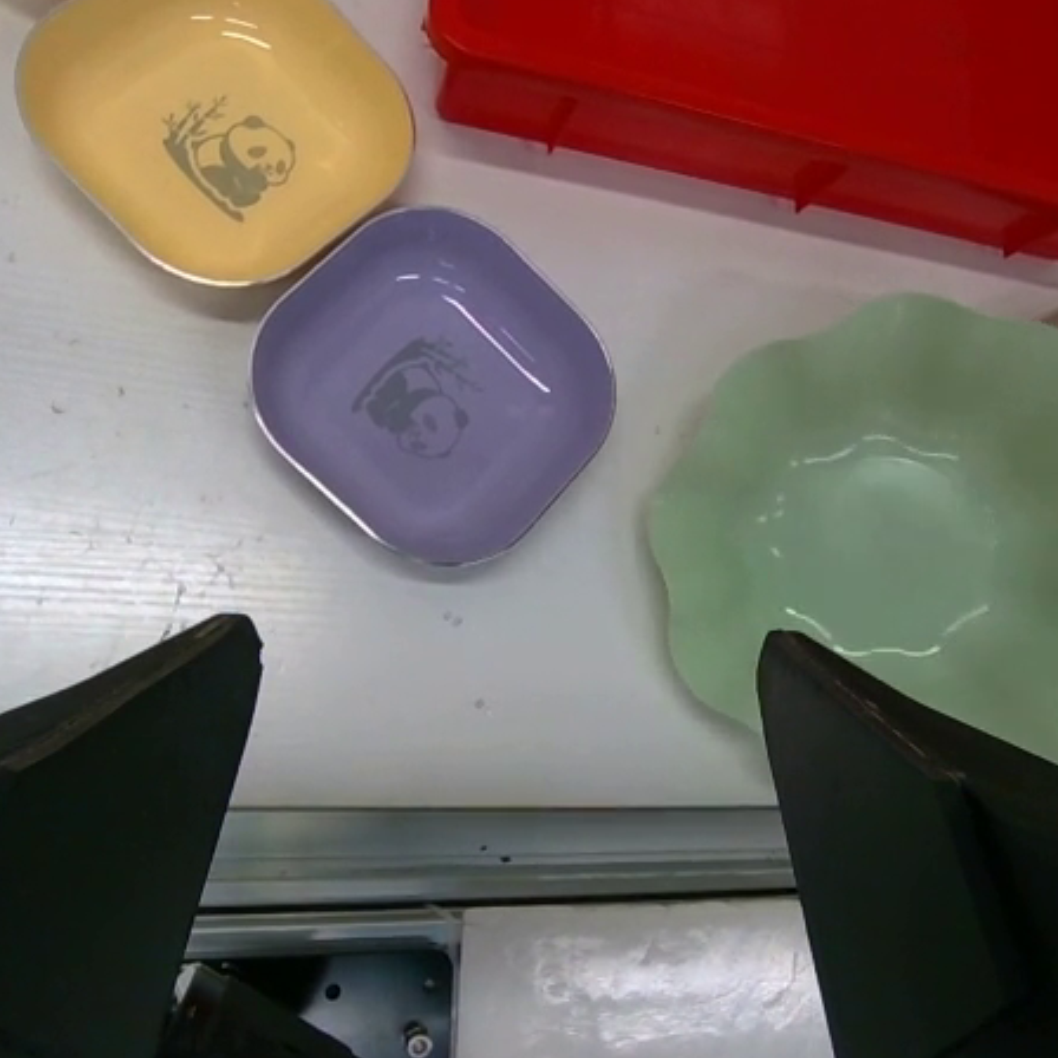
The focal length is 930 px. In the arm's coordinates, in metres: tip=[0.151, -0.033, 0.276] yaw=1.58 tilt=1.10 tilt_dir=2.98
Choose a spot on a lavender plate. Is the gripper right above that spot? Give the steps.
Lavender plate: at (433, 386)
Where the gripper would land: (331, 685)
Gap right in the image ≈ 0.038 m
Gap up in the image ≈ 0.139 m
Image right, in the arm's axes = (cos(yaw), sin(yaw)) = (cos(1.58), sin(1.58)) = (-0.009, 1.000)
Image up, in the arm's axes = (-sin(yaw), cos(yaw)) = (-1.000, -0.009)
Move = gap right · image right + gap up · image up = 0.038 · (-0.009, 1.000) + 0.139 · (-1.000, -0.009) = (-0.139, 0.037) m
New position = tip + move = (0.151, -0.033) + (-0.139, 0.037) = (0.012, 0.004) m
Distance to move = √((-0.139)² + 0.037²) = 0.144 m
Lined up (within 0.02 m)? 0.144 ≥ 0.02, so no
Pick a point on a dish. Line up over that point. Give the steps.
Dish: at (926, 487)
Where the gripper would land: (331, 685)
Gap right in the image ≈ 0.299 m
Gap up in the image ≈ 0.107 m
Image right, in the arm's axes = (cos(yaw), sin(yaw)) = (cos(1.58), sin(1.58)) = (-0.009, 1.000)
Image up, in the arm's axes = (-sin(yaw), cos(yaw)) = (-1.000, -0.009)
Move = gap right · image right + gap up · image up = 0.299 · (-0.009, 1.000) + 0.107 · (-1.000, -0.009) = (-0.110, 0.298) m
New position = tip + move = (0.151, -0.033) + (-0.110, 0.298) = (0.041, 0.265) m
Distance to move = √((-0.110)² + 0.298²) = 0.318 m
Lined up already (within 0.02 m)? 0.318 ≥ 0.02, so no
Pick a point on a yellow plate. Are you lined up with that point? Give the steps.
Yellow plate: at (206, 98)
Where the gripper would land: (331, 685)
Gap right in the image ≈ -0.072 m
Gap up in the image ≈ 0.264 m
Image right, in the arm's axes = (cos(yaw), sin(yaw)) = (cos(1.58), sin(1.58)) = (-0.009, 1.000)
Image up, in the arm's axes = (-sin(yaw), cos(yaw)) = (-1.000, -0.009)
Move = gap right · image right + gap up · image up = -0.072 · (-0.009, 1.000) + 0.264 · (-1.000, -0.009) = (-0.263, -0.074) m
New position = tip + move = (0.151, -0.033) + (-0.263, -0.074) = (-0.112, -0.107) m
Distance to move = √((-0.263)² + (-0.074)²) = 0.273 m
Lined up (within 0.02 m)? 0.273 ≥ 0.02, so no
